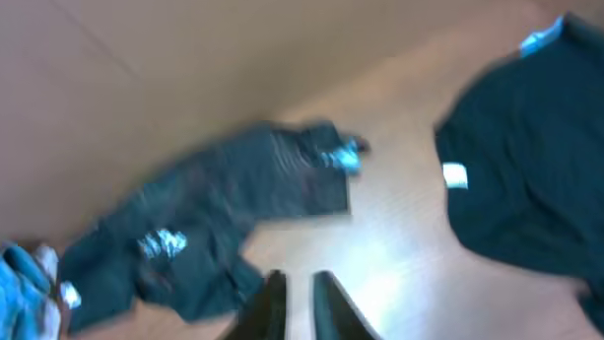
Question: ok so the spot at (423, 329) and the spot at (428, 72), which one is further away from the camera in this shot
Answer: The spot at (428, 72)

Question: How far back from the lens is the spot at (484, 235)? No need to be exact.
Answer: 49 cm

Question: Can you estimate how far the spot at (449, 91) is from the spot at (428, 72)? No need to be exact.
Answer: 6 cm

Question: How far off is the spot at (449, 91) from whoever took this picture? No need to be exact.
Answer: 62 cm

